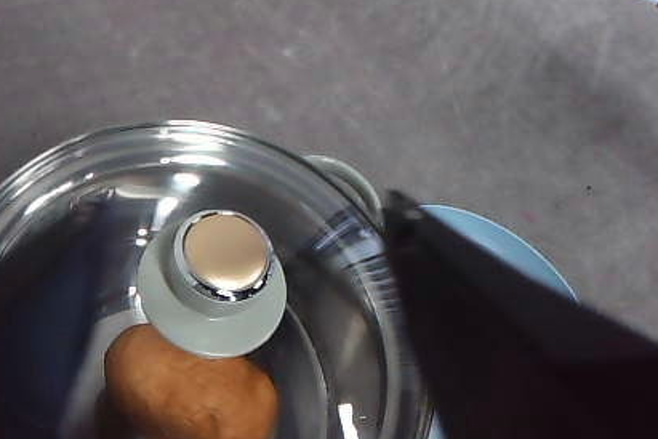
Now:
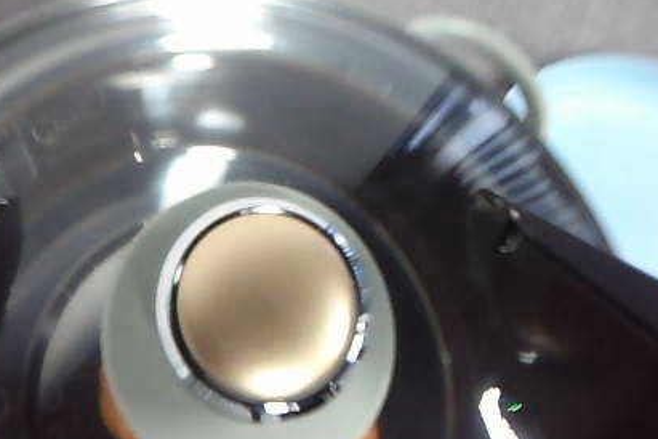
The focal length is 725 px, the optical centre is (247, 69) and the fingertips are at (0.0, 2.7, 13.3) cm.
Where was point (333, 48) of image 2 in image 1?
[262, 169]
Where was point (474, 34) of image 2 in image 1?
[345, 169]
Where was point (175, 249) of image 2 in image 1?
[181, 229]
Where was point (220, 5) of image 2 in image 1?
[192, 137]
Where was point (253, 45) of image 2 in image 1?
[213, 163]
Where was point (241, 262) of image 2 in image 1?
[215, 233]
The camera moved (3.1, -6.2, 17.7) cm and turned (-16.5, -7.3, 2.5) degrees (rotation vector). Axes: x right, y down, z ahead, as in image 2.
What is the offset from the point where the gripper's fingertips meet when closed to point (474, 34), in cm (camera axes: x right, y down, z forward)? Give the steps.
In image 1: (345, 169)
Lens distortion: small
Without the rotation = (345, 169) rotated by (16.5, 7.3, -2.5) degrees = (442, -48)
Disparity in y = -48 - 34 = -82 px
Pixels from centre = -48 - 69 = -117 px
Depth = (focal length * move down - pixels from centre * move ahead) / disparity = (725 * (-6.2) - (-117) * 17.7) / (-82) = (-4495 - (-2070.9)) / (-82) = -2424.1 / (-82) = 29.6 cm
Right of the camera = (x - centre x) * depth / focal length = (474 - 247) * 29.6 / 725 = 9.3 cm
Down from the camera = (y - centre y) * depth / focal length = (34 - 69) * 29.6 / 725 = -1.4 cm
From the fingertips = (right, down, depth) - fingertips = (9.3, -1.4, 29.6) - (0.0, 2.7, 13.3) = (9.3, -4.1, 16.3) cm
Is that point where the fingertips would close? no
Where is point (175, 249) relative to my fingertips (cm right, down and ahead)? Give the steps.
In image 1: (181, 229)
Lens distortion: small
Without the rotation = (181, 229) rotated by (16.5, 7.3, -2.5) degrees = (277, 18)
Disparity in y = 18 - 249 = -231 px
Pixels from centre = 18 - 69 = -51 px
Depth = (focal length * move down - pixels from centre * move ahead) / disparity = (725 * (-6.2) - (-51) * 17.7) / (-231) = (-4495 - (-902.7)) / (-231) = -3592.3 / (-231) = 15.6 cm
Right of the camera = (x - centre x) * depth / focal length = (175 - 247) * 15.6 / 725 = -1.5 cm
Down from the camera = (y - centre y) * depth / focal length = (249 - 69) * 15.6 / 725 = 3.9 cm
From the fingertips = (right, down, depth) - fingertips = (-1.5, 3.9, 15.6) - (0.0, 2.7, 13.3) = (-1.5, 1.2, 2.3) cm
Is that point where the fingertips would close? no
